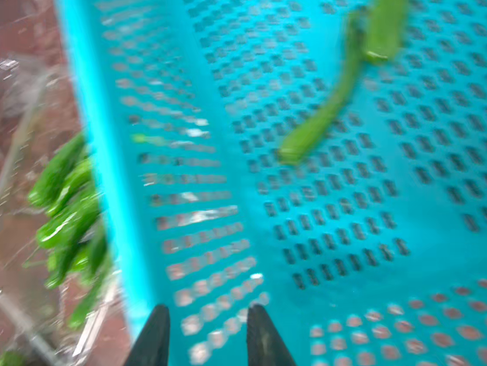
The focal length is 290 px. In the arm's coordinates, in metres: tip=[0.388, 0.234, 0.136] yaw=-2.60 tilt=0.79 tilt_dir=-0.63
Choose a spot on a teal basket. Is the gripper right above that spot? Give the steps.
Teal basket: pixel (432, 256)
Spot straight below the gripper: (263, 279)
Offset right in the picture ≈ 0.095 m
Offset up in the picture ≈ 0.014 m
Picture right, in the arm's axes = (cos(yaw), sin(yaw)) = (cos(-2.60), sin(-2.60)) = (-0.857, -0.516)
Picture up, in the arm's axes = (-sin(yaw), cos(yaw)) = (0.516, -0.857)
Move = offset right × picture right + offset up × picture up = 0.095 × (-0.857, -0.516) + 0.014 × (0.516, -0.857) = (-0.074, -0.061) m
Goal = tip + move = (0.388, 0.234) + (-0.074, -0.061) = (0.314, 0.173) m
Distance to move = √((-0.074)² + (-0.061)²) = 0.096 m
Lined up (within 0.02 m)? 0.096 ≥ 0.02, so no
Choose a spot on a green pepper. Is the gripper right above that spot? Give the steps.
Green pepper: pixel (301, 140)
Spot straight below the gripper: (263, 279)
Offset right in the picture ≈ 0.029 m
Offset up in the picture ≈ 0.081 m
Picture right, in the arm's axes = (cos(yaw), sin(yaw)) = (cos(-2.60), sin(-2.60)) = (-0.857, -0.516)
Picture up, in the arm's axes = (-sin(yaw), cos(yaw)) = (0.516, -0.857)
Move = offset right × picture right + offset up × picture up = 0.029 × (-0.857, -0.516) + 0.081 × (0.516, -0.857) = (0.017, -0.084) m
Goal = tip + move = (0.388, 0.234) + (0.017, -0.084) = (0.405, 0.150) m
Distance to move = √(0.017² + (-0.084)²) = 0.086 m
Lined up (within 0.02 m)? 0.086 ≥ 0.02, so no
